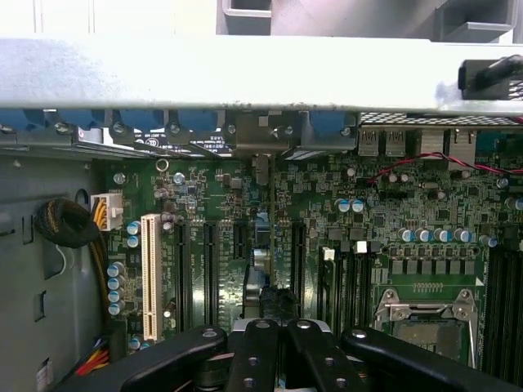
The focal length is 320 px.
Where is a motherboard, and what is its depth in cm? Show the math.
Pixel: (386, 252)
Endpoints: (108, 243), (488, 262)
Size in pixels = √((488 - 108)² + (262 - 243)²) = 380 px
Physical size ≈ 27.4 cm
Distance = focal length × physical size / size in pixels = 320 × 27.4 / 380 = 23.1 cm
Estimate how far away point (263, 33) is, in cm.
21.2
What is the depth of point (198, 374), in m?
0.093
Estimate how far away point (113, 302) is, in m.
0.225
